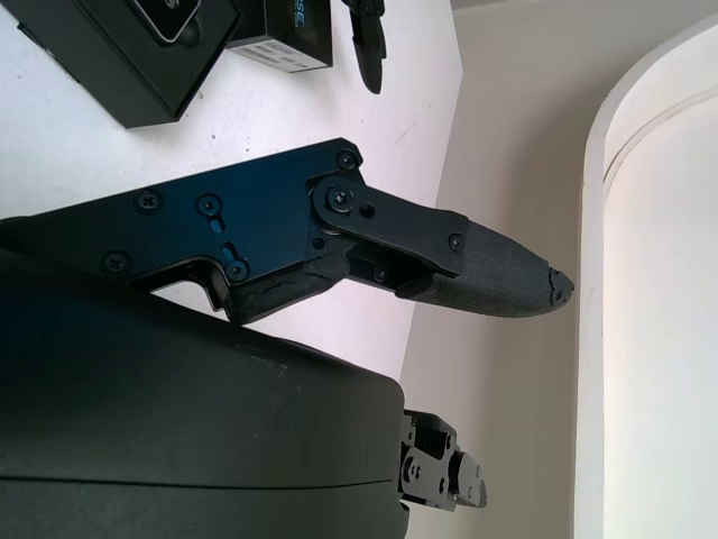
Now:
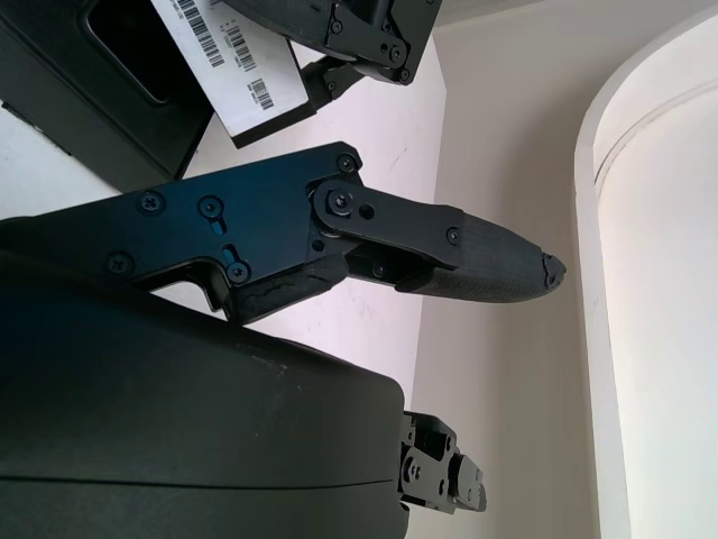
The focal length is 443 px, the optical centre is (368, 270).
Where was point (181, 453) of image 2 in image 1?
on the gripper
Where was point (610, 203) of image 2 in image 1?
[618, 198]
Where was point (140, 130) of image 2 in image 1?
[146, 63]
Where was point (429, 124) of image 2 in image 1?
[443, 105]
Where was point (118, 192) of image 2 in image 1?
[123, 126]
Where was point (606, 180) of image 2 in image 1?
[616, 174]
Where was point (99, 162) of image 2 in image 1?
[106, 93]
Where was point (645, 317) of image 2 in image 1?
[641, 312]
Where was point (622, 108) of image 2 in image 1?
[639, 102]
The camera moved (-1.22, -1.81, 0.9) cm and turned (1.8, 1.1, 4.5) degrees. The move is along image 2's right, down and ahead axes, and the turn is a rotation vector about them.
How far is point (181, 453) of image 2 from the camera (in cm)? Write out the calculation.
In image 1: it moves with the camera, so can't triangulate
Depth ~ 5.9 cm
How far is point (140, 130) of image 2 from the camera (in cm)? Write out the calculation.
In image 1: (146, 63)
Lens distortion: small
With the camera's turn undone = (146, 63) rotated by (-1.8, -1.1, -4.5) degrees = (123, 96)
Disparity in y = 96 - 130 = -34 px
Pixels from centre = 96 - 270 = -174 px
Depth = (focal length * move down - pixels from centre * move ahead) / disparity = (443 * (-1.81) - (-174) * 0.9) / (-34) = (-801.83 - (-156.6)) / (-34) = -645.23 / (-34) = 19.0 cm
